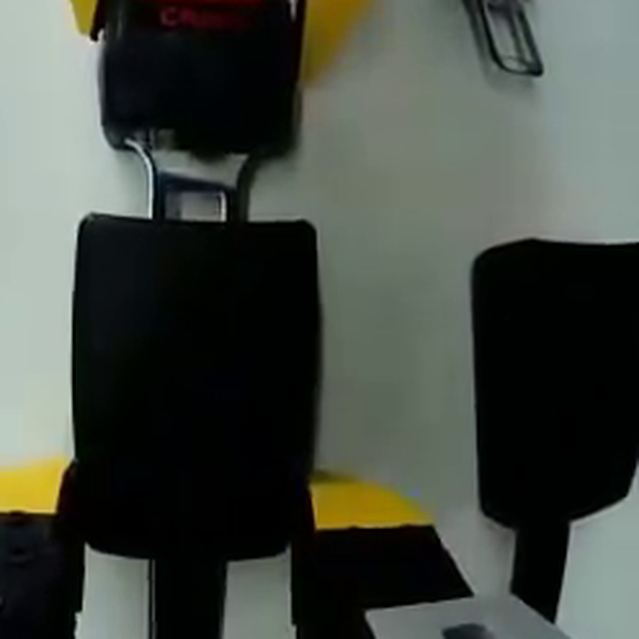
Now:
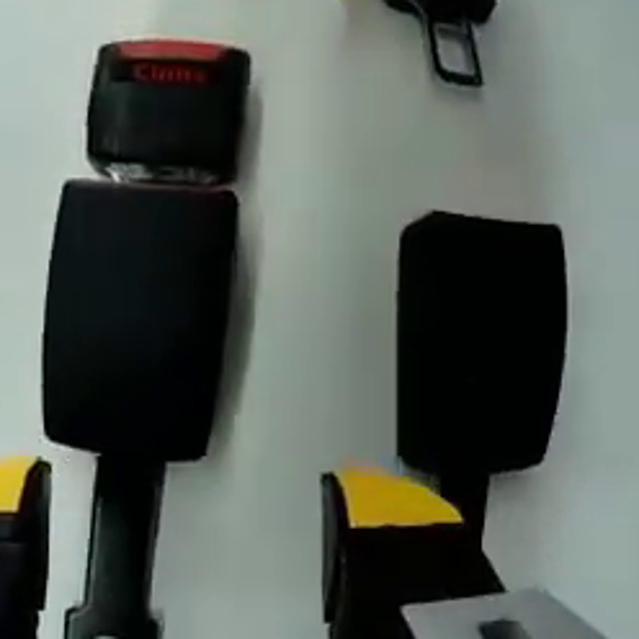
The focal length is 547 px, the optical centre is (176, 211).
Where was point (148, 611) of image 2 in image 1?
out of view
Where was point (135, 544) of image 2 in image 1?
[199, 638]
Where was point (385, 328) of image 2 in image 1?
[456, 364]
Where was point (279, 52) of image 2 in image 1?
hidden
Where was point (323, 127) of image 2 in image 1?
[370, 128]
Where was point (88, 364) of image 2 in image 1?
[134, 468]
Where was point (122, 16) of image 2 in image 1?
out of view
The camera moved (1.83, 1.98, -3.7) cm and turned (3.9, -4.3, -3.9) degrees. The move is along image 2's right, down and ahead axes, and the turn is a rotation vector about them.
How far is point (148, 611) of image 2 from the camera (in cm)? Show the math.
Match in image 1: out of view, so can't triangulate
Estimated depth ≈ 13.2 cm
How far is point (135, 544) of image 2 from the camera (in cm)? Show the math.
Match in image 1: (199, 638)
Lens distortion: too large to triangulate
Estimated depth ≈ 13.8 cm
